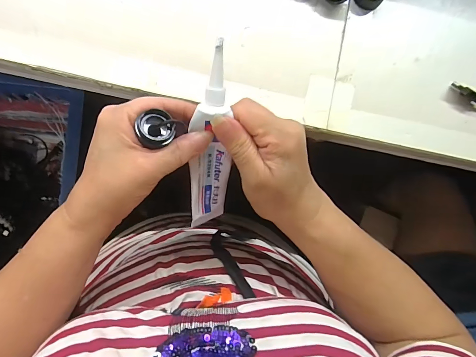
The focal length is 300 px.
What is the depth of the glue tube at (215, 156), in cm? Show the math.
Edges: (217, 39), (217, 217)
Physical size ≈ 14.0 cm
Size in the image = 217 - 39 = 178 px
Distance from the camera = focal length * physical size / size in the image = 300 * 14.0 / 178 = 23.6 cm
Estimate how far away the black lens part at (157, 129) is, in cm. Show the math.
Edges: (133, 129), (176, 129)
Physical size ≈ 3.1 cm
Size in the image = 176 - 133 = 43 px
Distance from the camera = focal length * physical size / size in the image = 300 * 3.1 / 43 = 21.6 cm
